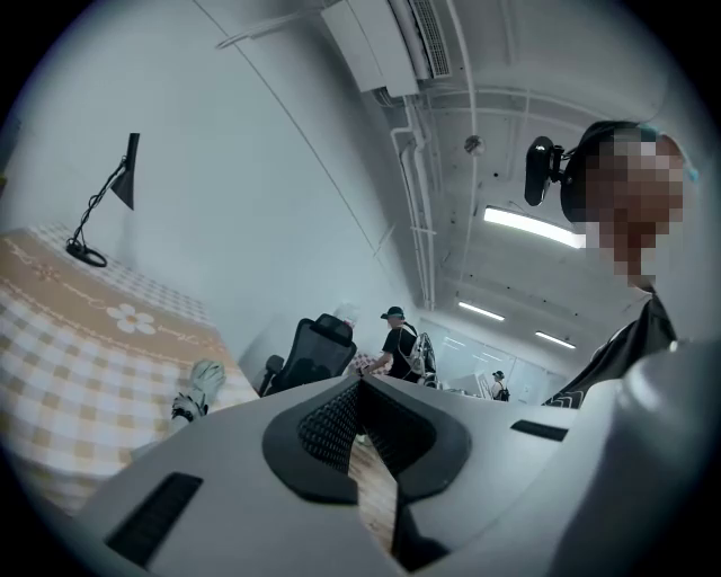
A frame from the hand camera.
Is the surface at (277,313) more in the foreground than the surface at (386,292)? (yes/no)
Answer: Yes.
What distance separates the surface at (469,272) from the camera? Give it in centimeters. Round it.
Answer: 355 centimeters.
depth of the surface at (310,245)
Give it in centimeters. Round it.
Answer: 140 centimeters.
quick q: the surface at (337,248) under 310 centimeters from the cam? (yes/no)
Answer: Yes.
